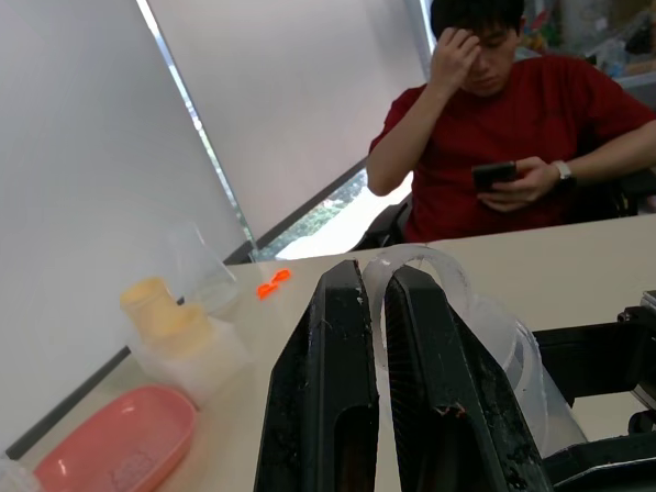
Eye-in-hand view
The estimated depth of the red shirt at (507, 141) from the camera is 958 millimeters.
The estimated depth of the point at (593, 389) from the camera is 135 millimeters.
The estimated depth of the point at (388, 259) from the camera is 100 millimeters.
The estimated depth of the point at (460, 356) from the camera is 66 millimeters.
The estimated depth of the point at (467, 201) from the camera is 941 millimeters.
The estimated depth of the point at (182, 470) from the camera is 398 millimeters.
